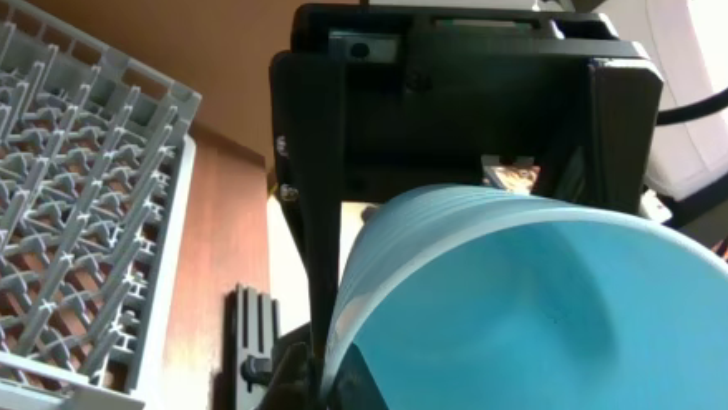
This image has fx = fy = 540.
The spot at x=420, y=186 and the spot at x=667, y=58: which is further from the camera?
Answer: spot at x=667, y=58
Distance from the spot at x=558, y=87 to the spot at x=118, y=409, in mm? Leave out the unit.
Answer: 362
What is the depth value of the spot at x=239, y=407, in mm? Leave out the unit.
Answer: 513
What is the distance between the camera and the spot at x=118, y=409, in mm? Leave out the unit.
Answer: 374
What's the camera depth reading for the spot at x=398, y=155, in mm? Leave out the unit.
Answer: 174
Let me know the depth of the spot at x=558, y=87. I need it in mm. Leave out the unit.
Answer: 158
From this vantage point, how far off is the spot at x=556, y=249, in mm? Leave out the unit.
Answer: 128
